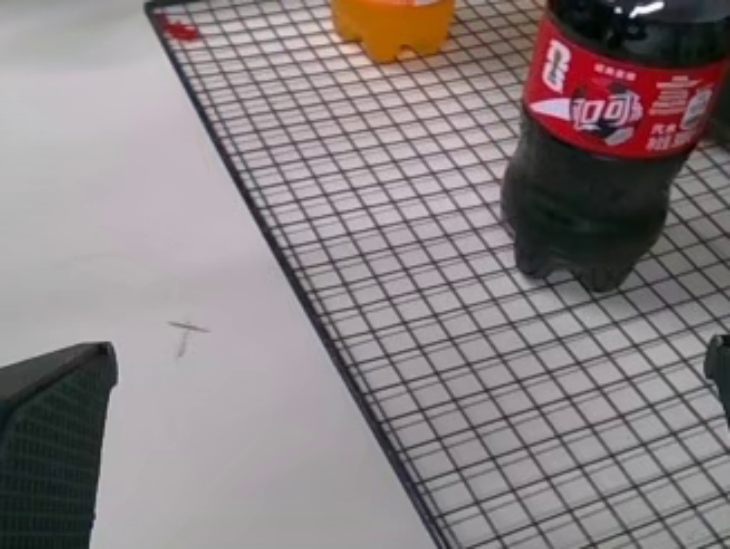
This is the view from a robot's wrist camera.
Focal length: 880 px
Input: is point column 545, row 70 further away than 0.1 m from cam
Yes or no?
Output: yes
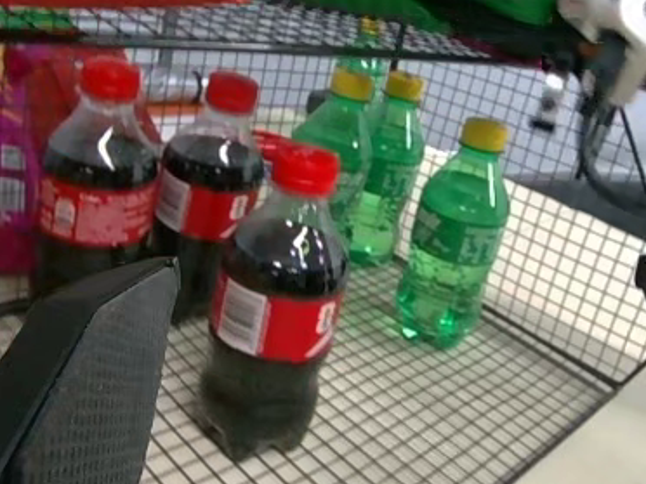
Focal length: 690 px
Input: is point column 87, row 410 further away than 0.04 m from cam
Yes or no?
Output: yes
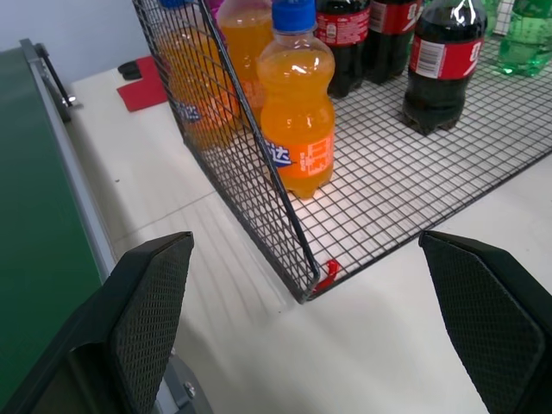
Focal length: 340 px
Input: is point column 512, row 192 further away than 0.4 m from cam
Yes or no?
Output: no
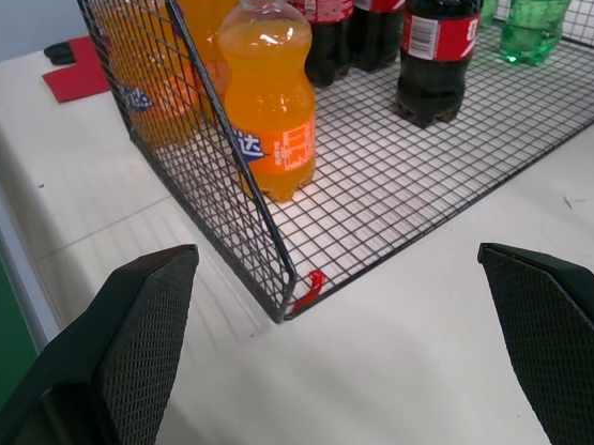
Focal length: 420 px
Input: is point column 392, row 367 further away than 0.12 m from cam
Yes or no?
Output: yes
